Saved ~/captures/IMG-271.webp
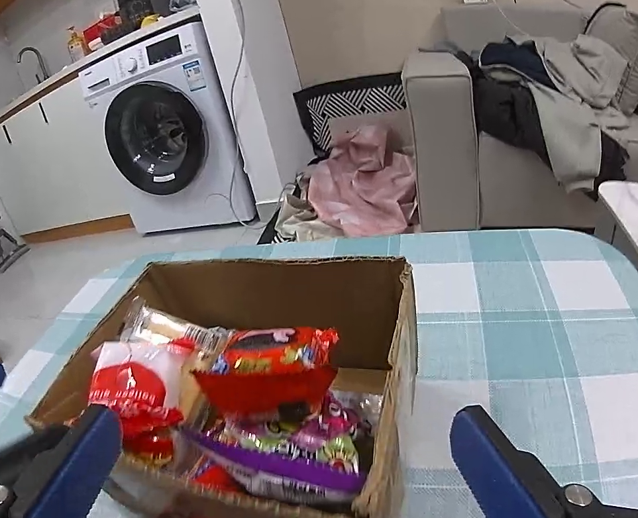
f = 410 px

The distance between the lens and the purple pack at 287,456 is 147 millimeters.
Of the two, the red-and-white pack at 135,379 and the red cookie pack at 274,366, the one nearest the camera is the red cookie pack.
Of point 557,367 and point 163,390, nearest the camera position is point 163,390.
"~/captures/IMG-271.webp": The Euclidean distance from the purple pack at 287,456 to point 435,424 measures 136 millimeters.
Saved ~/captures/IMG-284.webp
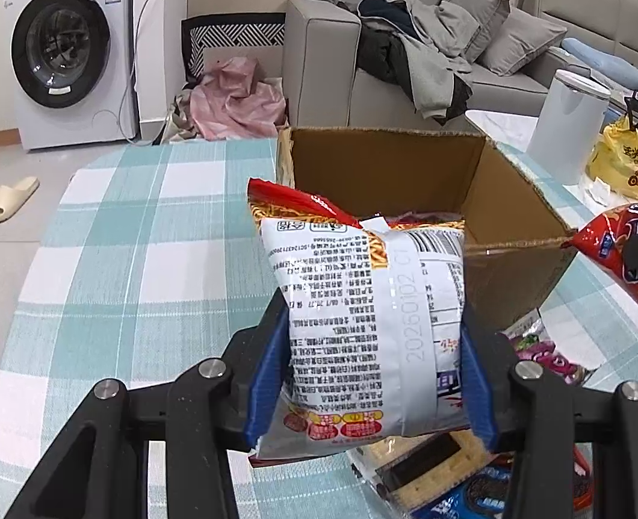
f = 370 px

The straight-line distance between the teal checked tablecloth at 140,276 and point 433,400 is 281 millimeters.
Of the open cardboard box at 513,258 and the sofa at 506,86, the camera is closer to the open cardboard box.
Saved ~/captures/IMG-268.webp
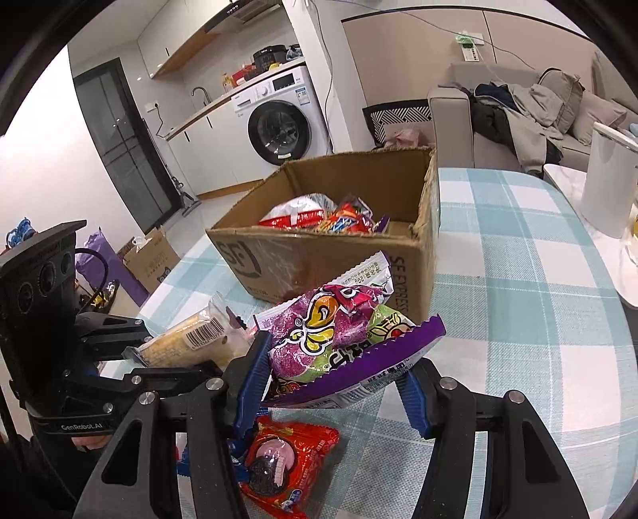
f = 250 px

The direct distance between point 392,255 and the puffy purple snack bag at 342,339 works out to 59 millimeters.
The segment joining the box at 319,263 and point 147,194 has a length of 2764 millimeters.
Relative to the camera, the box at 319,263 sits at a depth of 164 millimeters.
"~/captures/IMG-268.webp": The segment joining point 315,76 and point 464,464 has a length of 1615 millimeters.
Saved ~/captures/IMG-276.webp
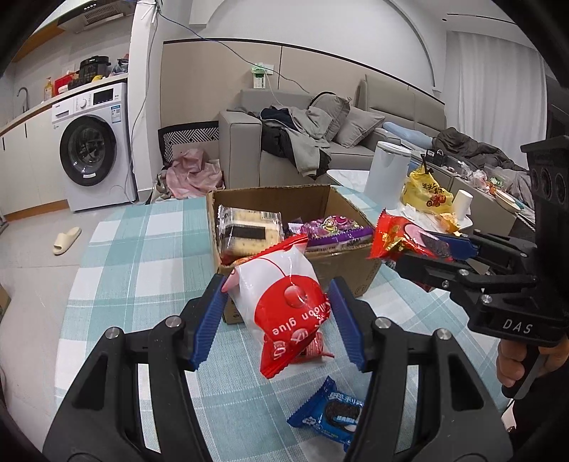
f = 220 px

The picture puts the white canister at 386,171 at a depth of 687 millimeters.
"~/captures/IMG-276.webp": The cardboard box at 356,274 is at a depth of 245 millimeters.
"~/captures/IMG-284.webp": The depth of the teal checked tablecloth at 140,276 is 302 millimeters.
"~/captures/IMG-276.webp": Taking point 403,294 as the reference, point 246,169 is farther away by 981 millimeters.
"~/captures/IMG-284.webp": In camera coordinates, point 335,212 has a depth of 123 millimeters.
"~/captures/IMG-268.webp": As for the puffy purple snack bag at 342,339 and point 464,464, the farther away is the puffy purple snack bag at 342,339.
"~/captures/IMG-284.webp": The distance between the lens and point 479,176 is 326 millimeters.
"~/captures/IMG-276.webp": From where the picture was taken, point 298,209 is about 351 millimeters away.
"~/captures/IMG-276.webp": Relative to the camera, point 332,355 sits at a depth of 204 millimeters.
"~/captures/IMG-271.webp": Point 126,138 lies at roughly 1525 millimeters from the camera.
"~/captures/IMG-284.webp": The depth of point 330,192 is 331 millimeters.
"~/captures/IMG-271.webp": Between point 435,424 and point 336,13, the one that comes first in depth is point 435,424.
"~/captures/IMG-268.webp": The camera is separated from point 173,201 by 2240 millimeters.
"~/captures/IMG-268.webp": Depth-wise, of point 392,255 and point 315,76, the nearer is point 392,255.
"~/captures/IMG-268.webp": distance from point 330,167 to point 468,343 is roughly 239 millimeters
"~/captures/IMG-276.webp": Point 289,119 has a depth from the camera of 1413 millimeters.
